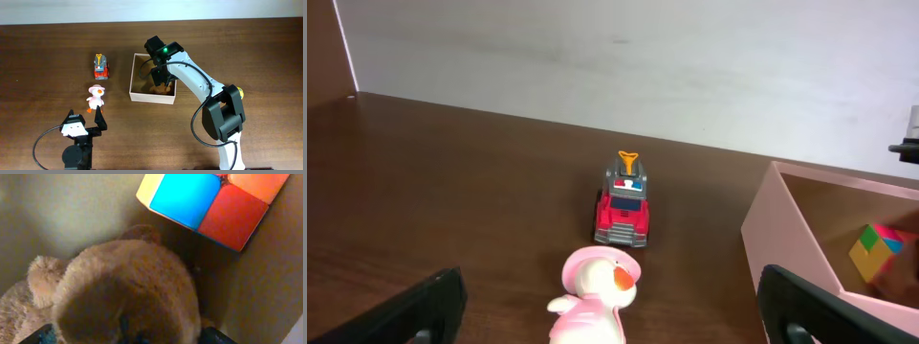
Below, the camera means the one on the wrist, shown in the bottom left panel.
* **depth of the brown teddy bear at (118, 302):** 81 millimeters
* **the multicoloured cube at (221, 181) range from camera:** 101 millimeters
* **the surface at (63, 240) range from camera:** 150 millimeters
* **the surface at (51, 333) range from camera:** 87 millimeters
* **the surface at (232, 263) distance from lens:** 121 millimeters
